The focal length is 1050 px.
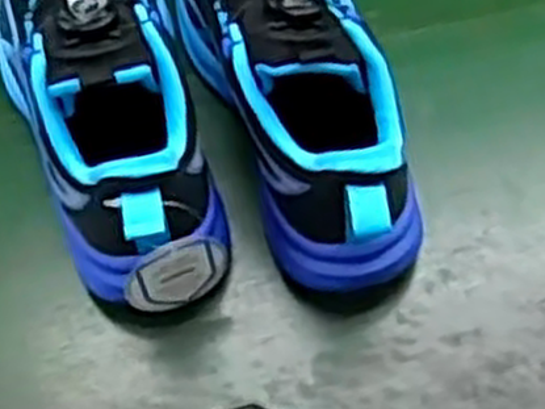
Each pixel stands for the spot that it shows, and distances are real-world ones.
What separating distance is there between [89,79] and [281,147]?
0.09 metres

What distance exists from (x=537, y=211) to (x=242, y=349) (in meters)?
0.17

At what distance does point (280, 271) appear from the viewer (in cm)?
53.7

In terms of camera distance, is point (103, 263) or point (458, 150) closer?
point (103, 263)

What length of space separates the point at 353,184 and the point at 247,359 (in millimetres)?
124

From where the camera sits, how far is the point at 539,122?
57.2 centimetres

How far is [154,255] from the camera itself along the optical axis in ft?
1.56

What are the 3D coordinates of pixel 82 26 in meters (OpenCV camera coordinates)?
(-0.084, -0.079, 0.468)

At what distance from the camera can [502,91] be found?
1.905ft

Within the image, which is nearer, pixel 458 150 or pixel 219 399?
pixel 219 399

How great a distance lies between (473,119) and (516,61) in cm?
4.6

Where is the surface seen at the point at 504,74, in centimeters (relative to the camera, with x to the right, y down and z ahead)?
(13.2, -7.4, 58.5)

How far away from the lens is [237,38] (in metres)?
0.48

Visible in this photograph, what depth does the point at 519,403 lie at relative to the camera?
494 mm

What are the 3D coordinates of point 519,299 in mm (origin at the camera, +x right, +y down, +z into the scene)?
(125, 48, 524)

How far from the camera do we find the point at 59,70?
47.3 centimetres

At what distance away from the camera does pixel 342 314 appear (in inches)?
20.76

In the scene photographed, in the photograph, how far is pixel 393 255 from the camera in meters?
0.50

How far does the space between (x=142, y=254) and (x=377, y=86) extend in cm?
13.2
